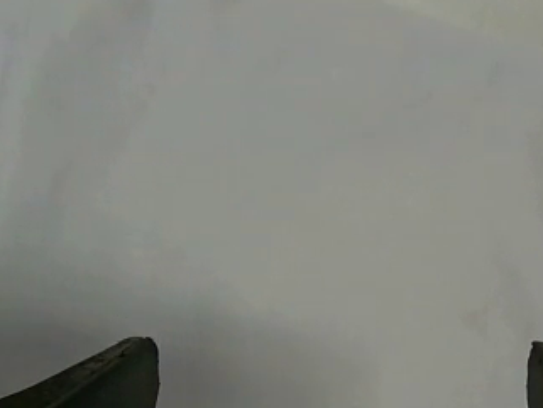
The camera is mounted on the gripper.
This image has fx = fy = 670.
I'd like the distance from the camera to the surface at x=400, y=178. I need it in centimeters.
27.4 cm.

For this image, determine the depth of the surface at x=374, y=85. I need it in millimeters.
271 mm.

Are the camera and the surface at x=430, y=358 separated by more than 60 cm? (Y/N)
N.

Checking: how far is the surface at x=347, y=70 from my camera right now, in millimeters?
268 mm.

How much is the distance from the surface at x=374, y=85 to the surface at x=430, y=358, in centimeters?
11.7 cm.

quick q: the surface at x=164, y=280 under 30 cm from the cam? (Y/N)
Y.

